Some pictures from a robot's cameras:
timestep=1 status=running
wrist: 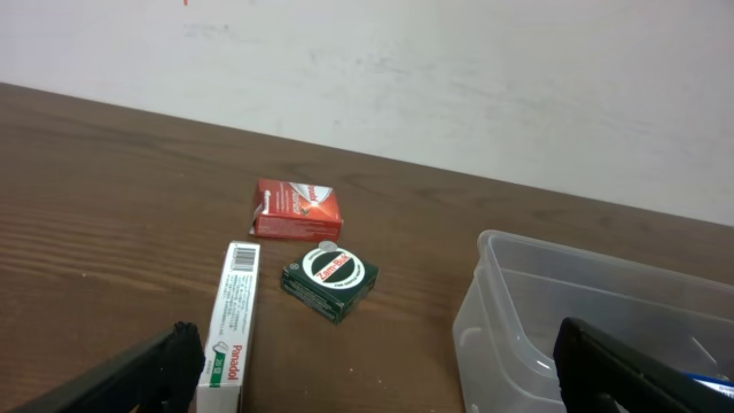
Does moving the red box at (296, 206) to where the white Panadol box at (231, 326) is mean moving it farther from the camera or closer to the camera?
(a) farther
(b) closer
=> b
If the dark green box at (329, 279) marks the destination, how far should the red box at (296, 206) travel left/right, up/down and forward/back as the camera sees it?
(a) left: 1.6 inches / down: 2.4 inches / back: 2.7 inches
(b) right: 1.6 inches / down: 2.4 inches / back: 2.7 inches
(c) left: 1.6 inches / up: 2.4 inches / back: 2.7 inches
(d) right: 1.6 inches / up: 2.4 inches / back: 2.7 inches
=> b
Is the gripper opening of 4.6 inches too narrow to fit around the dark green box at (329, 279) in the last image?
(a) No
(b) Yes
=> a
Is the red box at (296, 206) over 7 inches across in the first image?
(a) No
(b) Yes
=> a
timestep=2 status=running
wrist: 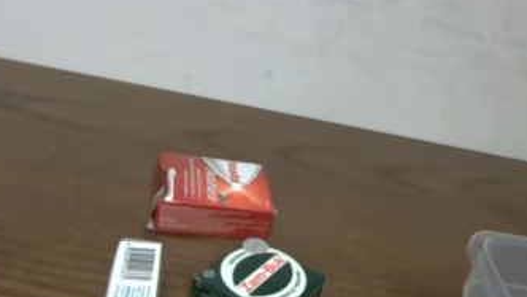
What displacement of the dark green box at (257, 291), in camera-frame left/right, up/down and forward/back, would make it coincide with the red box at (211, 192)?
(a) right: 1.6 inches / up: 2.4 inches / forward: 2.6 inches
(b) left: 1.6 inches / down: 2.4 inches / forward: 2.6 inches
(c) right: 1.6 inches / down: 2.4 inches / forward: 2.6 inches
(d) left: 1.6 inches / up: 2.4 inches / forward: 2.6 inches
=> d
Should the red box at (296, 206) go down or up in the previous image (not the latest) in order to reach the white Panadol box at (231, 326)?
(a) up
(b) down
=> b
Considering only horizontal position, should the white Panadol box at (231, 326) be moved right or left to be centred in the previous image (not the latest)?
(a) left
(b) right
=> b
